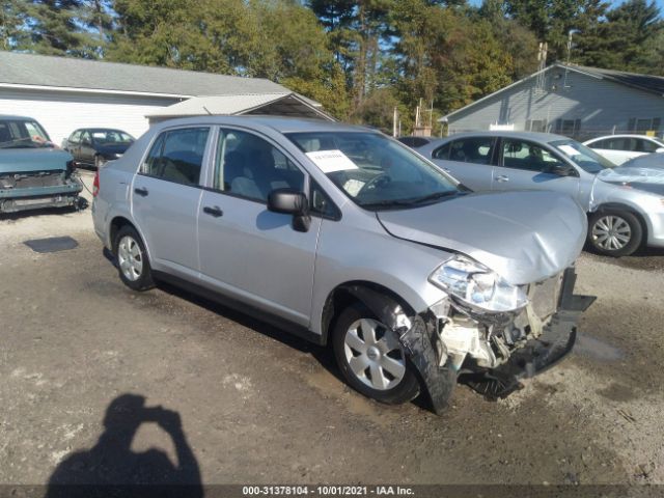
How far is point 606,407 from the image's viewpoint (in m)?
3.42

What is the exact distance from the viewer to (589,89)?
2808 cm

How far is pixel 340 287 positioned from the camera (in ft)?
10.9

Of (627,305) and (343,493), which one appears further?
(627,305)

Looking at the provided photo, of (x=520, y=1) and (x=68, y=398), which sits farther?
(x=520, y=1)

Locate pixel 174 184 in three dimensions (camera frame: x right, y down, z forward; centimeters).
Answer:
(-140, -58, 459)

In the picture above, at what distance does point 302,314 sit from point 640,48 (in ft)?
181

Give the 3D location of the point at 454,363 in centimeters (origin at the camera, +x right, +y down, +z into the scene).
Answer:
(72, 67, 302)

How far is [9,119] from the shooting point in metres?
9.04

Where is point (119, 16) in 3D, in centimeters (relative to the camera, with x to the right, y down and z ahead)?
(-1963, -2155, 4747)

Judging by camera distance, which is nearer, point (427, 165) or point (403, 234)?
point (403, 234)

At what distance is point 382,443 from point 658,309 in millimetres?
3785

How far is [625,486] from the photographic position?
2709 millimetres

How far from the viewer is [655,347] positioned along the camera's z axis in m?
4.33

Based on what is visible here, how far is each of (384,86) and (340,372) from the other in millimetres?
42873

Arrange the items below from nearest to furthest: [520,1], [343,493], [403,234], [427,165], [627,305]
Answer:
[343,493] < [403,234] < [427,165] < [627,305] < [520,1]

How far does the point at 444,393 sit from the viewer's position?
9.93 ft

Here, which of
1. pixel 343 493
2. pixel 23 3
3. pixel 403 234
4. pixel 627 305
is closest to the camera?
pixel 343 493

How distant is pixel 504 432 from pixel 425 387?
598mm

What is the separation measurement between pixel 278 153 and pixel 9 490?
2629 mm

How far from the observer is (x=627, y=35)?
153ft

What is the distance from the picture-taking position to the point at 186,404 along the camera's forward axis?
11.1ft

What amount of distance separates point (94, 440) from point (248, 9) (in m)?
46.7
